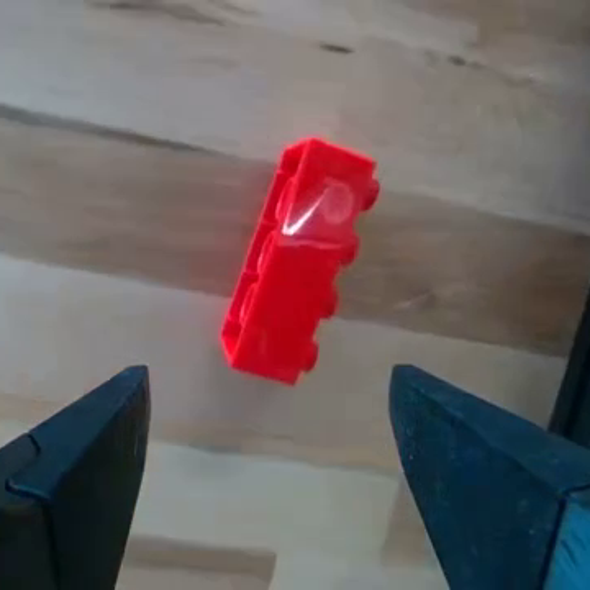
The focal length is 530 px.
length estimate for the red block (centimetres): 6.7
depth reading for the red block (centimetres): 14.5
